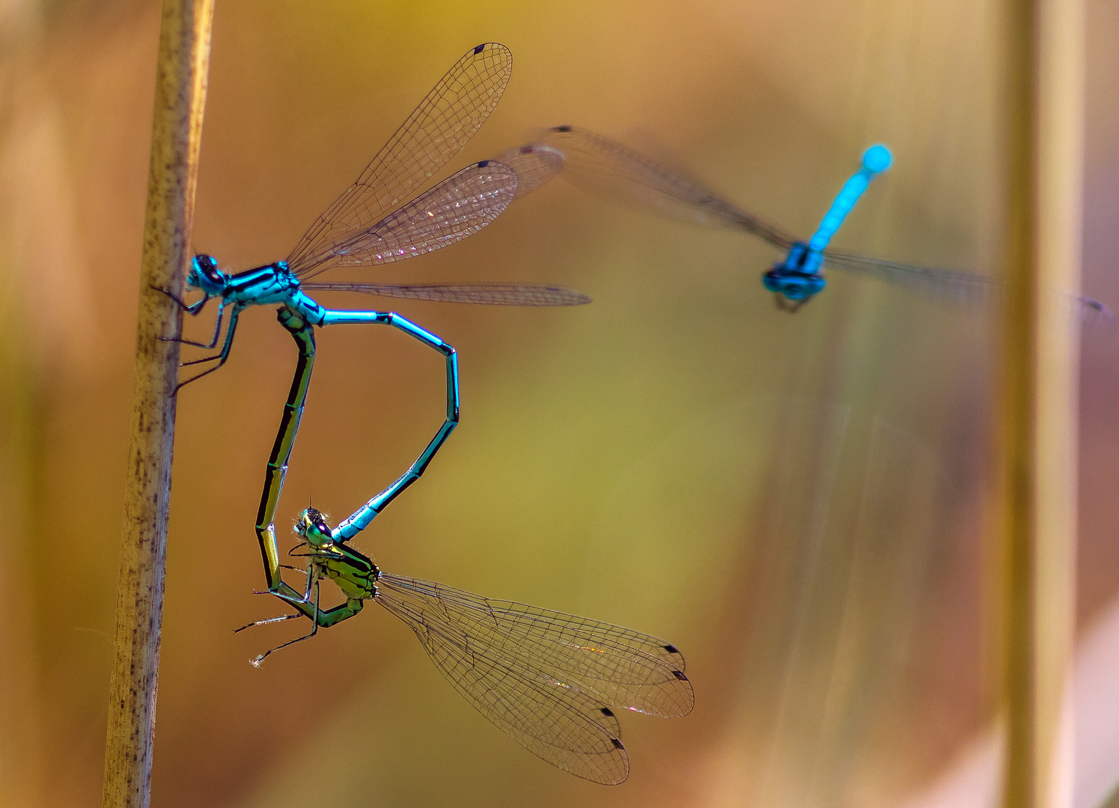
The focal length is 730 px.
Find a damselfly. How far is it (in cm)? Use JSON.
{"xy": [798, 255], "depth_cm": 4.9}
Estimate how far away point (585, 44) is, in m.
0.05
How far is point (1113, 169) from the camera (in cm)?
5.4
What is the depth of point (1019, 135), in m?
0.03
